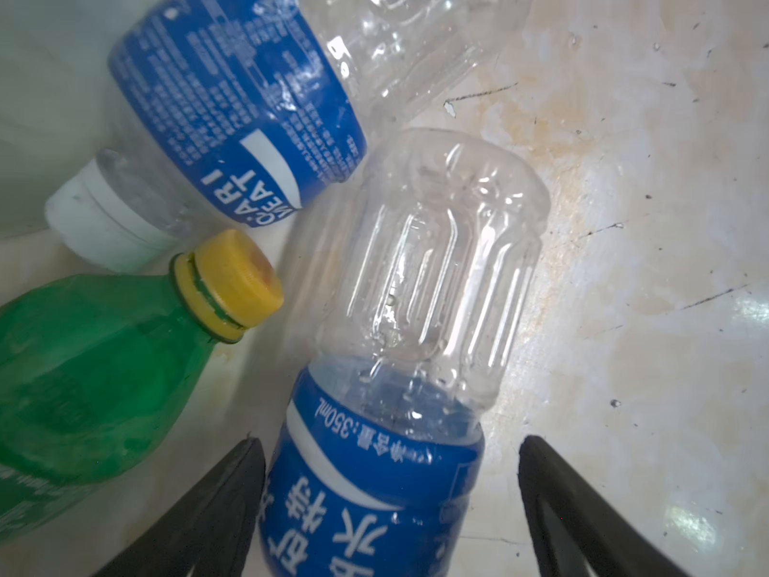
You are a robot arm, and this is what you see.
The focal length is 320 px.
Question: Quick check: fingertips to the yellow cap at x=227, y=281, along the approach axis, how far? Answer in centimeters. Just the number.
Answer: 2.1

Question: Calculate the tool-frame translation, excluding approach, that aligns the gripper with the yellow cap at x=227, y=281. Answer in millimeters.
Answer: 45 left / 45 up

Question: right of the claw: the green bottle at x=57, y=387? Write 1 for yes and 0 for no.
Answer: 0

